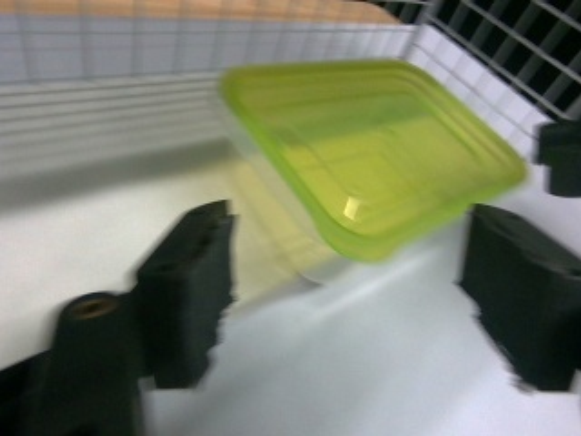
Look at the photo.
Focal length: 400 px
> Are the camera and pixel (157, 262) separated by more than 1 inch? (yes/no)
yes
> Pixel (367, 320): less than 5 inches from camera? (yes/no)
no
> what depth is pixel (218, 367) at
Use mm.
160 millimetres
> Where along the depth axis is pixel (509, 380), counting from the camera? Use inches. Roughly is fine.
8 inches
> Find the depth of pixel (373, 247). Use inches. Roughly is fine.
6 inches
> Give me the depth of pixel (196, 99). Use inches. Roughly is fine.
10 inches
